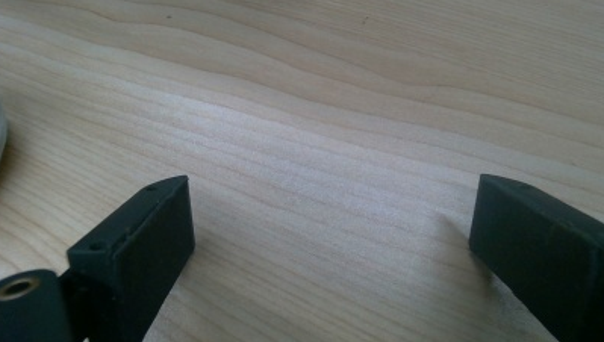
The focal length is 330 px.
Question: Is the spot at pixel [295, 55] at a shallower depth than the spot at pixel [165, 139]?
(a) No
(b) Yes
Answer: a

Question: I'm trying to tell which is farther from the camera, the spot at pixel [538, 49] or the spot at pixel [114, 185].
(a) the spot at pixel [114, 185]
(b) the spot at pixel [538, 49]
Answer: b

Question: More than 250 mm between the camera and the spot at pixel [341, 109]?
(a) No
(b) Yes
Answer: a

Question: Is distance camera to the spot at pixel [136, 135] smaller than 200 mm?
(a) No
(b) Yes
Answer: b

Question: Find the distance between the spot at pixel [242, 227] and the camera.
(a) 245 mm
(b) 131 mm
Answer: b

